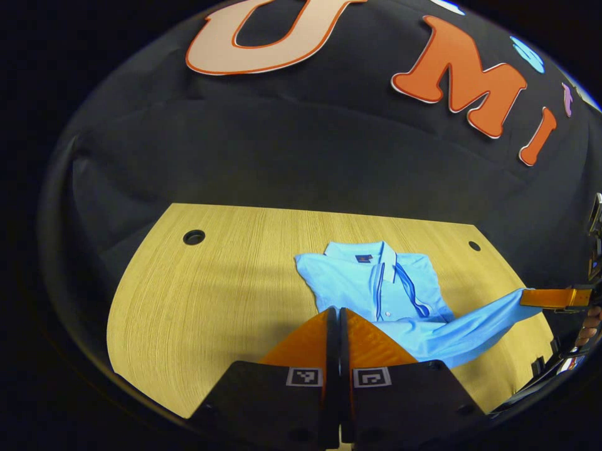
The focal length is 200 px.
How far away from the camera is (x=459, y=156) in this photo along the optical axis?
0.357 meters

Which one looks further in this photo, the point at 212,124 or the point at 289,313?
the point at 212,124

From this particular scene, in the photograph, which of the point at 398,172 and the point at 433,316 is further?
the point at 398,172

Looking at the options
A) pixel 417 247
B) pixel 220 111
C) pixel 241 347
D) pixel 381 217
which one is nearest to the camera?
pixel 241 347

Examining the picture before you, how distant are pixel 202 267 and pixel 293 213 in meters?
0.296

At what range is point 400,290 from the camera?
0.355 metres

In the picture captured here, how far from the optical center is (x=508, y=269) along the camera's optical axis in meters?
0.393

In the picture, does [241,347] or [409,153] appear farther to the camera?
[409,153]

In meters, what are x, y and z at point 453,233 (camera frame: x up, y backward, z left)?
(-0.030, -0.543, -0.516)

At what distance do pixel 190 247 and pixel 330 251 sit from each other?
0.330 metres

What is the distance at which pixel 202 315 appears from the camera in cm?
29.3

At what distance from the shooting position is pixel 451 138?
1.076 feet

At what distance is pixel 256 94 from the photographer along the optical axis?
31.0 centimetres

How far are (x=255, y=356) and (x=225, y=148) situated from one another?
18.36 inches

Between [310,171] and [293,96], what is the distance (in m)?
0.204

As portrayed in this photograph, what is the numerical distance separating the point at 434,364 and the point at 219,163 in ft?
1.728

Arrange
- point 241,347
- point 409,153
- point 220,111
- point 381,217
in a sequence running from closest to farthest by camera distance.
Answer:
point 241,347
point 220,111
point 409,153
point 381,217

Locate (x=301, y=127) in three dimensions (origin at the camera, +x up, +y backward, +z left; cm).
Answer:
(22.8, -36.9, 0.7)

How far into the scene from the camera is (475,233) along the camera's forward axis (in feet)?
1.834

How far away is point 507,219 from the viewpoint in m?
0.509

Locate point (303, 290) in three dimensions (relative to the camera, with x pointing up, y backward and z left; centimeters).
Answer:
(-13.8, -36.0, -0.2)

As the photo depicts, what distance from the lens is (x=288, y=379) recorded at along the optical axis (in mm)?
57

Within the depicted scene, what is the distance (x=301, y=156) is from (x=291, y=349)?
1.378 feet
